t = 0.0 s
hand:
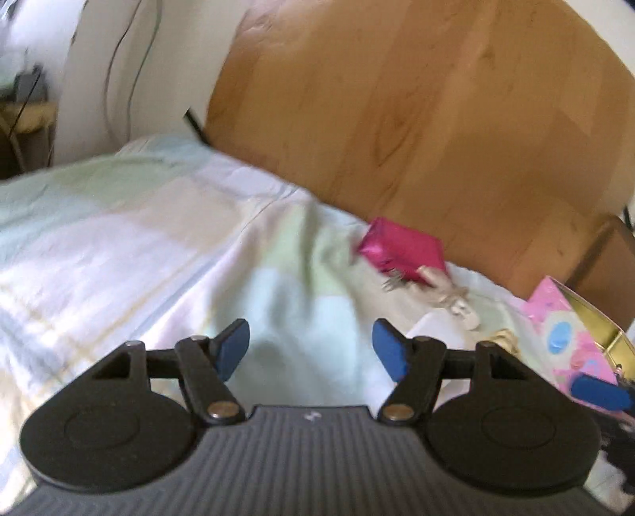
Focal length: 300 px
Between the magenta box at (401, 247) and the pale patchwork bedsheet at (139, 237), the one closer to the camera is the pale patchwork bedsheet.
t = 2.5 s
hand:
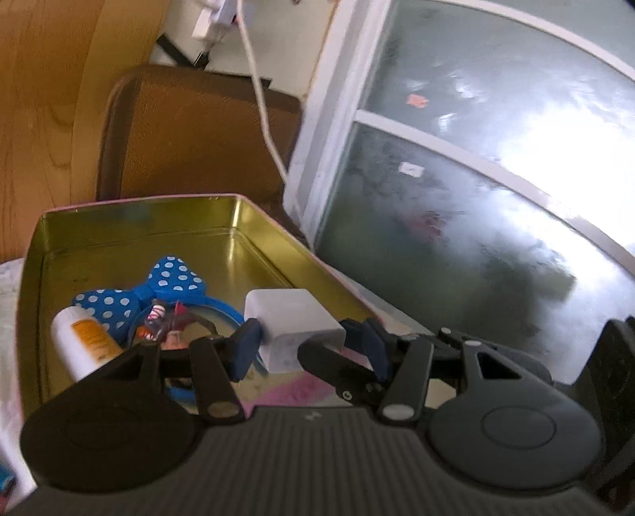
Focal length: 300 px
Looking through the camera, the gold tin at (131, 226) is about 31.9 cm away.
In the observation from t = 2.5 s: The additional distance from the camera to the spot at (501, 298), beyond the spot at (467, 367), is 32.4 cm.
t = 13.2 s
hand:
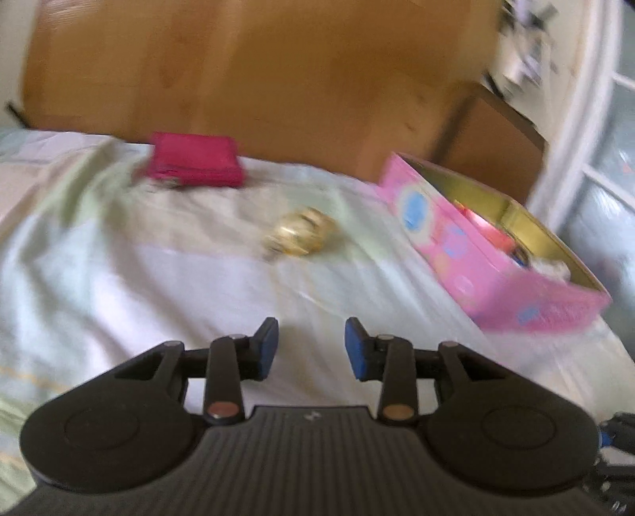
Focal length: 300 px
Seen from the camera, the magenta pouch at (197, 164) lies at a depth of 27.6 cm.
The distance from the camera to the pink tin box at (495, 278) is 21.2 cm.
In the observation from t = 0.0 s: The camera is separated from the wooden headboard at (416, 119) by 34.9 cm.
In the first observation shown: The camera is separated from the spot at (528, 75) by 27.5 cm.
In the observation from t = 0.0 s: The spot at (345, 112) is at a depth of 36.6 cm.
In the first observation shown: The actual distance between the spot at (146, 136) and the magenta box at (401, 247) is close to 42.9 cm.
